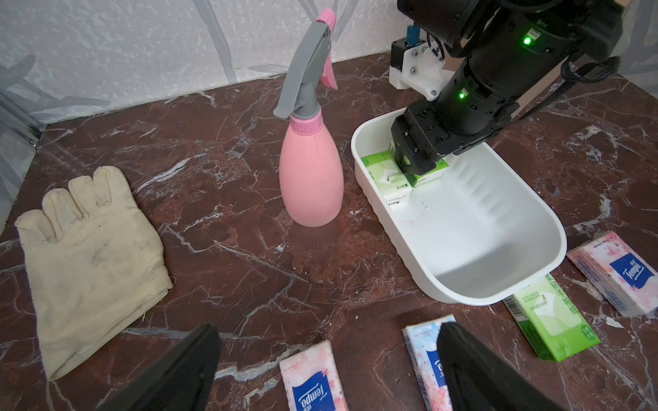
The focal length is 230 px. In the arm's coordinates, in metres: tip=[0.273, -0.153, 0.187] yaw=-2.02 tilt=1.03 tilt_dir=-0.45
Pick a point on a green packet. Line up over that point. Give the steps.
Green packet: at (556, 328)
Where the gripper would land: (329, 348)
Gap right in the picture ≈ 0.224 m
Gap up in the picture ≈ 0.014 m
Picture right, in the arm's axes = (cos(yaw), sin(yaw)) = (cos(-2.02), sin(-2.02)) = (-0.434, -0.901)
Picture up, in the arm's axes = (-sin(yaw), cos(yaw)) = (0.901, -0.434)
Move = gap right × picture right + gap up × picture up = 0.224 × (-0.434, -0.901) + 0.014 × (0.901, -0.434) = (-0.085, -0.208) m
Goal = tip + move = (0.273, -0.153) + (-0.085, -0.208) = (0.188, -0.361) m
Distance to move = √((-0.085)² + (-0.208)²) = 0.225 m
Lined up before moving (within 0.02 m)? 0.225 ≥ 0.02, so no
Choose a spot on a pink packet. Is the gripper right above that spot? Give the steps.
Pink packet: at (314, 388)
Where the gripper would land: (329, 348)
Gap right in the picture ≈ -0.014 m
Gap up in the picture ≈ -0.030 m
Picture right, in the arm's axes = (cos(yaw), sin(yaw)) = (cos(-2.02), sin(-2.02)) = (-0.434, -0.901)
Picture up, in the arm's axes = (-sin(yaw), cos(yaw)) = (0.901, -0.434)
Move = gap right × picture right + gap up × picture up = -0.014 × (-0.434, -0.901) + (-0.030) × (0.901, -0.434) = (-0.021, 0.026) m
Goal = tip + move = (0.273, -0.153) + (-0.021, 0.026) = (0.252, -0.127) m
Distance to move = √((-0.021)² + 0.026²) = 0.033 m
Lined up (within 0.02 m)? 0.033 ≥ 0.02, so no
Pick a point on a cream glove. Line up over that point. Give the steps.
Cream glove: at (90, 241)
Where the gripper would land: (329, 348)
Gap right in the picture ≈ -0.318 m
Gap up in the picture ≈ 0.116 m
Picture right, in the arm's axes = (cos(yaw), sin(yaw)) = (cos(-2.02), sin(-2.02)) = (-0.434, -0.901)
Picture up, in the arm's axes = (-sin(yaw), cos(yaw)) = (0.901, -0.434)
Move = gap right × picture right + gap up × picture up = -0.318 × (-0.434, -0.901) + 0.116 × (0.901, -0.434) = (0.243, 0.236) m
Goal = tip + move = (0.273, -0.153) + (0.243, 0.236) = (0.516, 0.083) m
Distance to move = √(0.243² + 0.236²) = 0.339 m
Lined up before moving (within 0.02 m)? 0.339 ≥ 0.02, so no
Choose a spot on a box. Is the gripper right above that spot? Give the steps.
Box: at (421, 334)
Where the gripper would land: (329, 348)
Gap right in the picture ≈ 0.092 m
Gap up in the picture ≈ 0.010 m
Picture right, in the arm's axes = (cos(yaw), sin(yaw)) = (cos(-2.02), sin(-2.02)) = (-0.434, -0.901)
Picture up, in the arm's axes = (-sin(yaw), cos(yaw)) = (0.901, -0.434)
Move = gap right × picture right + gap up × picture up = 0.092 × (-0.434, -0.901) + 0.010 × (0.901, -0.434) = (-0.031, -0.087) m
Goal = tip + move = (0.273, -0.153) + (-0.031, -0.087) = (0.242, -0.240) m
Distance to move = √((-0.031)² + (-0.087)²) = 0.092 m
Lined up (within 0.02 m)? 0.092 ≥ 0.02, so no
